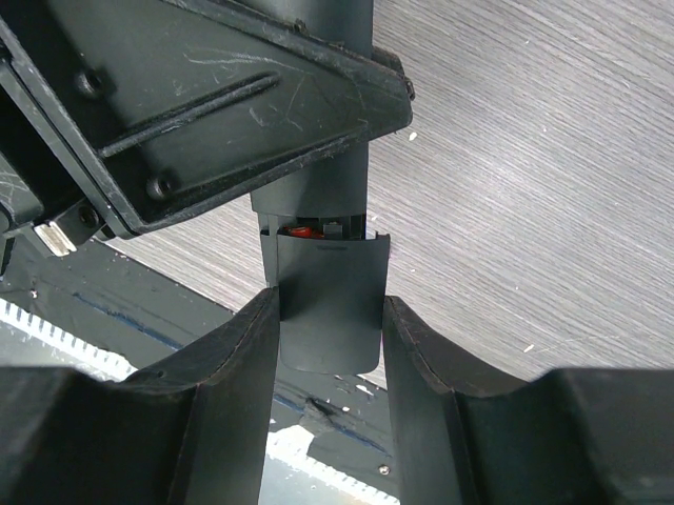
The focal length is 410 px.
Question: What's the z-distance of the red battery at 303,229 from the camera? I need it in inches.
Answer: ~5.5 inches

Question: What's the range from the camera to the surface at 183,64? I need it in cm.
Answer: ~10.3 centimeters

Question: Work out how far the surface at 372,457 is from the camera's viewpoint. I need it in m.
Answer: ~0.377 meters

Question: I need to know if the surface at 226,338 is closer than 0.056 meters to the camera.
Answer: no

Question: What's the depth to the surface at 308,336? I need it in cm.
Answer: ~15.1 centimeters

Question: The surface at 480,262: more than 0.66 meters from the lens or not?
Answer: no

